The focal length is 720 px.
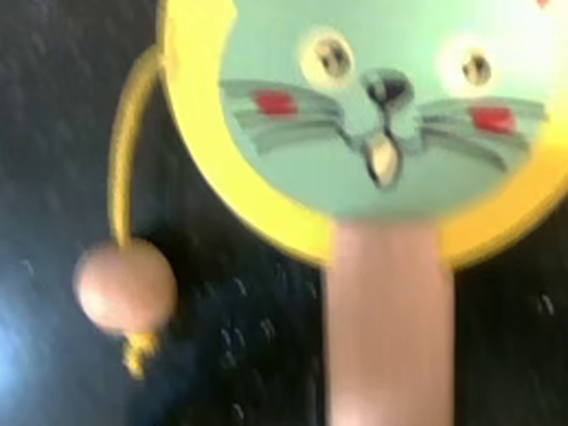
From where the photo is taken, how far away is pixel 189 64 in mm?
84

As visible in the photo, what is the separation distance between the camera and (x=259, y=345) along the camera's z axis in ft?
0.321

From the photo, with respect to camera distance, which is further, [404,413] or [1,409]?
[1,409]

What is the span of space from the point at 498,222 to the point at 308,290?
28mm

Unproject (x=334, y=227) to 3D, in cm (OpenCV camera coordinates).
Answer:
(0.6, 0.2, 8.2)

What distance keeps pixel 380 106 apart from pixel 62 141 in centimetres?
4.5

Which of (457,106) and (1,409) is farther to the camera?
(1,409)

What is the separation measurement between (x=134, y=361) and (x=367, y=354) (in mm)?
37

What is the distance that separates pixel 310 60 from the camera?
79 millimetres

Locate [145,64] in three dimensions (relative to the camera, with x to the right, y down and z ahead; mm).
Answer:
(-17, -18, 95)

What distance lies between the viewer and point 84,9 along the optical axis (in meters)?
0.096

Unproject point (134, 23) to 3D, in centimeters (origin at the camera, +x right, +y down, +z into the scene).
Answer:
(-1.8, -2.3, 9.5)

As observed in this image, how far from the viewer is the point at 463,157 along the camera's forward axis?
76 millimetres

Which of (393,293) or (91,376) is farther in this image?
(91,376)

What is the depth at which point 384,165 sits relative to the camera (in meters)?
0.078

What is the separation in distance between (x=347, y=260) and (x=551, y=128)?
27 millimetres

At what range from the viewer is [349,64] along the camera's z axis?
0.253ft

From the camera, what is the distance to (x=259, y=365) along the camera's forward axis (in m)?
0.098

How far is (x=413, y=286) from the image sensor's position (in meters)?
0.080
